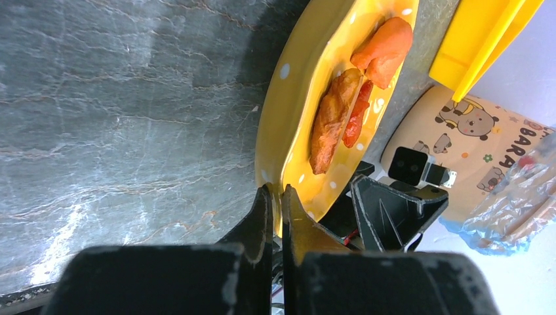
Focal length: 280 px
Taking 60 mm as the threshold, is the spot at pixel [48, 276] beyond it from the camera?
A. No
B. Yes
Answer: B.
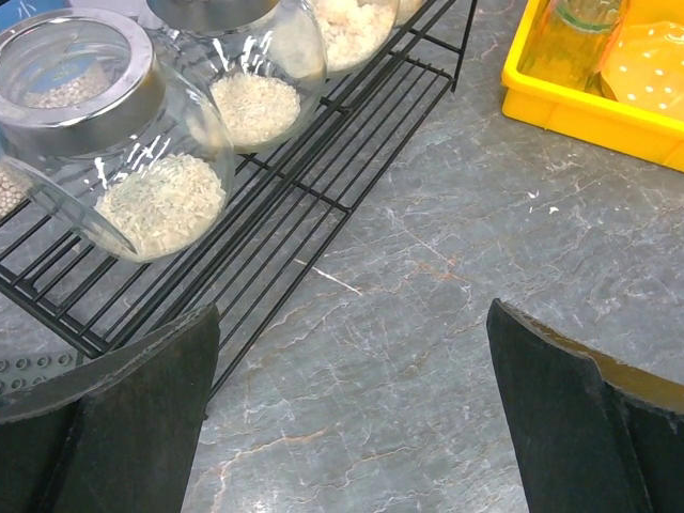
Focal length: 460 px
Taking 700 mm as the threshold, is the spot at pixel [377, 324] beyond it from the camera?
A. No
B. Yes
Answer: A.
